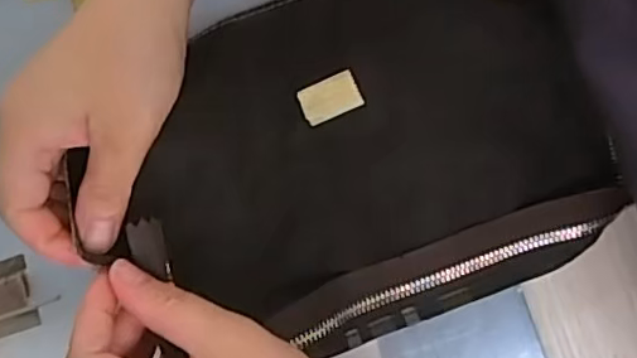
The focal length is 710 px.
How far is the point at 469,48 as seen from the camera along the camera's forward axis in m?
0.34

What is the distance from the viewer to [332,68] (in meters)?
0.34

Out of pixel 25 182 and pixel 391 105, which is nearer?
pixel 25 182

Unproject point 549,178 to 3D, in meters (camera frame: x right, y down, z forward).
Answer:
(0.109, -0.001, 0.341)

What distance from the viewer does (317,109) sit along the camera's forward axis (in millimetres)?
335

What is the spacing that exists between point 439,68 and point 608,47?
0.271 feet

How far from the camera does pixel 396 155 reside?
340 millimetres

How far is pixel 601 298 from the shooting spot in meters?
0.35

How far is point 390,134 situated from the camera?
34.0 centimetres

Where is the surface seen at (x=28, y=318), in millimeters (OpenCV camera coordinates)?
(-136, 64, 333)

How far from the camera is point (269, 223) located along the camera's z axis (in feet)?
1.08

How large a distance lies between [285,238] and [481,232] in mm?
91

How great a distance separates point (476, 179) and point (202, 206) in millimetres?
130

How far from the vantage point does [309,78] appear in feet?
1.10

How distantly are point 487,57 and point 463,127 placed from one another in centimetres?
3.7

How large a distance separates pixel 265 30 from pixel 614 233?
191 mm

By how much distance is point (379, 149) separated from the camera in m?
0.34

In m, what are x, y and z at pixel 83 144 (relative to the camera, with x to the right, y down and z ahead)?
(-0.094, -0.014, 0.280)

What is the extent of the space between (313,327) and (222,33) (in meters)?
0.14

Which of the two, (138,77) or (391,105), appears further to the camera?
(391,105)

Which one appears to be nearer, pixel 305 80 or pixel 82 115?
pixel 82 115
